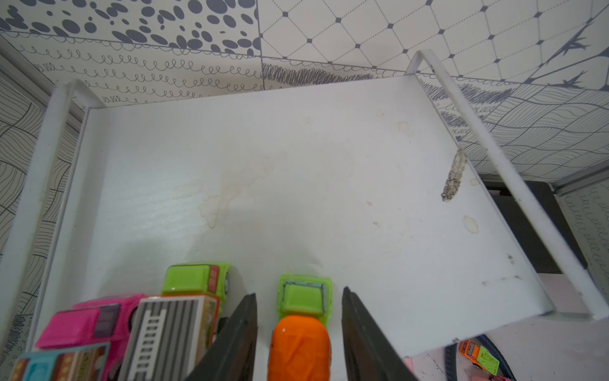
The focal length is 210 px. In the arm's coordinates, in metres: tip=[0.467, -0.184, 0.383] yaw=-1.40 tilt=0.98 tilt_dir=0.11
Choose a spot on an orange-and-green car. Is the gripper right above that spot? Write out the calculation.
Orange-and-green car: at (301, 342)
Where the gripper would land: (299, 306)
Offset right in the picture ≈ 0.000 m
Offset up in the picture ≈ -0.012 m
Picture right, in the arm's axes = (cos(yaw), sin(yaw)) = (cos(-1.40), sin(-1.40)) = (0.170, -0.985)
Picture up, in the arm's axes = (-sin(yaw), cos(yaw)) = (0.985, 0.170)
Move = offset right · picture right + offset up · picture up = 0.000 · (0.170, -0.985) + (-0.012) · (0.985, 0.170) = (-0.012, -0.002) m
New position = tip + move = (0.467, -0.184) + (-0.012, -0.002) = (0.455, -0.186) m
Distance to move = √((-0.012)² + (-0.002)²) = 0.012 m
Lined up (within 0.02 m)? 0.012 < 0.02, so yes
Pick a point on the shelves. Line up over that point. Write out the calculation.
Shelves: at (296, 164)
Where the gripper would land: (299, 306)
Offset right in the picture ≈ 0.000 m
Offset up in the picture ≈ 0.088 m
Picture right, in the arm's axes = (cos(yaw), sin(yaw)) = (cos(-1.40), sin(-1.40)) = (0.170, -0.985)
Picture up, in the arm's axes = (-sin(yaw), cos(yaw)) = (0.985, 0.170)
Move = offset right · picture right + offset up · picture up = 0.000 · (0.170, -0.985) + 0.088 · (0.985, 0.170) = (0.087, 0.015) m
New position = tip + move = (0.467, -0.184) + (0.087, 0.015) = (0.554, -0.169) m
Distance to move = √(0.087² + 0.015²) = 0.088 m
Lined up to begin with (within 0.02 m)? 0.088 ≥ 0.02, so no
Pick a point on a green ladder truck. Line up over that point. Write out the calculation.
Green ladder truck: at (194, 280)
Where the gripper would land: (299, 306)
Offset right in the picture ≈ -0.048 m
Offset up in the picture ≈ 0.010 m
Picture right, in the arm's axes = (cos(yaw), sin(yaw)) = (cos(-1.40), sin(-1.40)) = (0.170, -0.985)
Picture up, in the arm's axes = (-sin(yaw), cos(yaw)) = (0.985, 0.170)
Move = offset right · picture right + offset up · picture up = -0.048 · (0.170, -0.985) + 0.010 · (0.985, 0.170) = (0.002, 0.049) m
New position = tip + move = (0.467, -0.184) + (0.002, 0.049) = (0.469, -0.135) m
Distance to move = √(0.002² + 0.049²) = 0.049 m
Lined up to begin with (within 0.02 m)? 0.049 ≥ 0.02, so no
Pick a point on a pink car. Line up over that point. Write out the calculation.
Pink car: at (88, 320)
Where the gripper would land: (299, 306)
Offset right in the picture ≈ -0.089 m
Offset up in the picture ≈ -0.005 m
Picture right, in the arm's axes = (cos(yaw), sin(yaw)) = (cos(-1.40), sin(-1.40)) = (0.170, -0.985)
Picture up, in the arm's axes = (-sin(yaw), cos(yaw)) = (0.985, 0.170)
Move = offset right · picture right + offset up · picture up = -0.089 · (0.170, -0.985) + (-0.005) · (0.985, 0.170) = (-0.020, 0.087) m
New position = tip + move = (0.467, -0.184) + (-0.020, 0.087) = (0.447, -0.097) m
Distance to move = √((-0.020)² + 0.087²) = 0.089 m
Lined up to begin with (within 0.02 m)? 0.089 ≥ 0.02, so no
